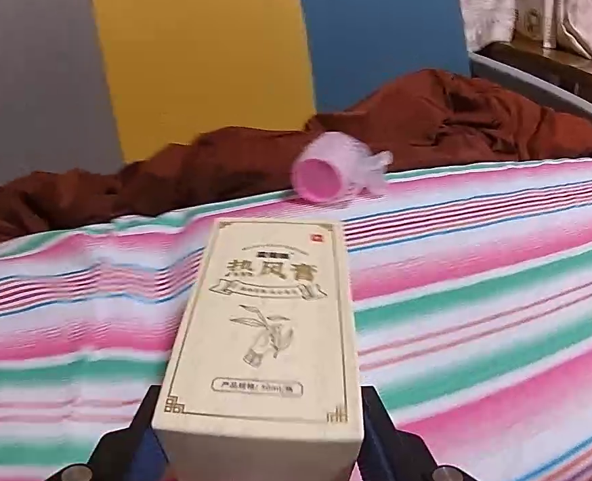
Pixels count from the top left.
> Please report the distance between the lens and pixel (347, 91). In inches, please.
Approximately 30.9 inches.
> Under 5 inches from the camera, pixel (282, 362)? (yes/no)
Yes.
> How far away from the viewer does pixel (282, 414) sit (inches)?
Approximately 3.7 inches.
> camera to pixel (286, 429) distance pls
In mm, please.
Approximately 89 millimeters.
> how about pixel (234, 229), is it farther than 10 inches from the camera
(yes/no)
No.
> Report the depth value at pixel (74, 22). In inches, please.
Approximately 24.7 inches.
